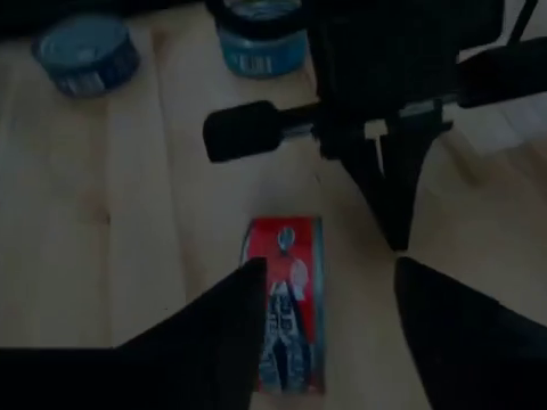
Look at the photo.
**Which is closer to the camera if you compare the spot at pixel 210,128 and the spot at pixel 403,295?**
the spot at pixel 403,295

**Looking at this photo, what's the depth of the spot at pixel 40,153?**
31.9 centimeters

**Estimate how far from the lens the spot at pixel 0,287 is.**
25.0 centimeters

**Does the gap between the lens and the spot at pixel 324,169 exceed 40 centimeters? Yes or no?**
no

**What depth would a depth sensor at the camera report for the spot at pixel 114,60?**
34.4 centimeters

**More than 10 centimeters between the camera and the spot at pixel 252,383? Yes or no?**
no

